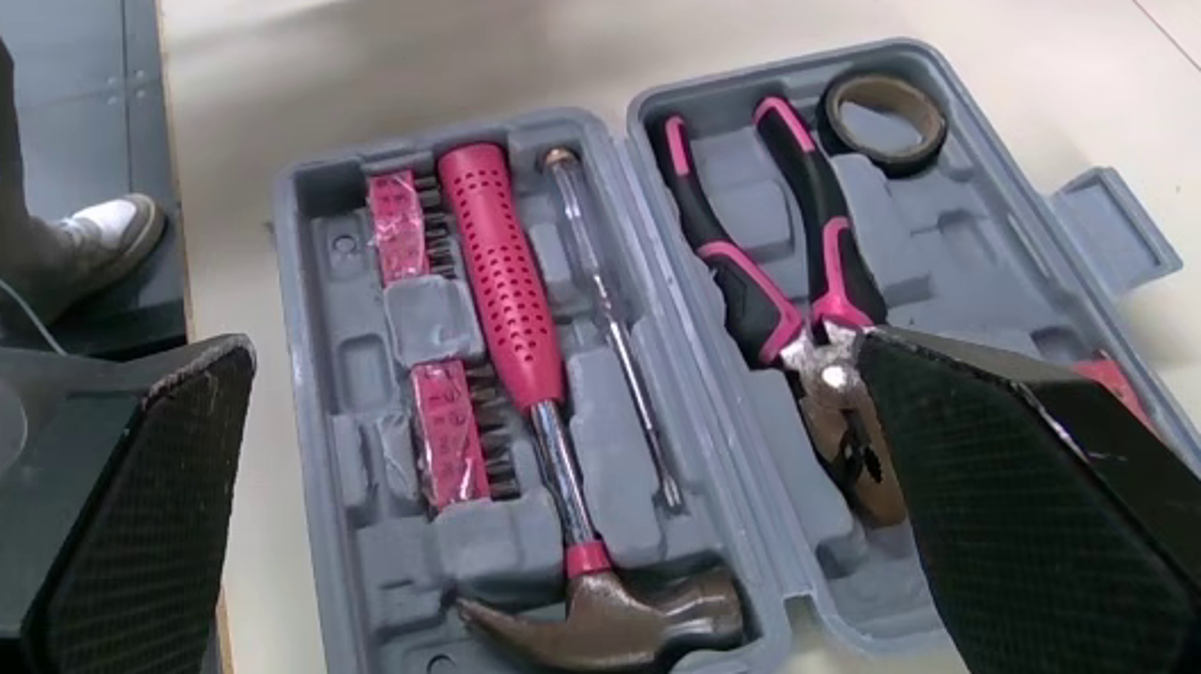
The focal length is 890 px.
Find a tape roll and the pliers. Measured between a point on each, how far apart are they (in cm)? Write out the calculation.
Tape roll: at (891, 96), depth ≈ 32.2 cm
Pliers: at (770, 327), depth ≈ 27.3 cm
Gap in the image plane ≈ 10.3 cm
Depth gap = 32.2 - 27.3 = 4.9 cm
Straight-line distance = √(gap in the image plane² + depth gap²) = √(10.3² + 4.9²) = 11.4 cm
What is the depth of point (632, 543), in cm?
24.5
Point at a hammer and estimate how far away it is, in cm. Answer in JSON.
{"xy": [618, 634], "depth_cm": 23.2}
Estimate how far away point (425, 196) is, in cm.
31.1
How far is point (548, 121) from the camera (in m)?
0.32
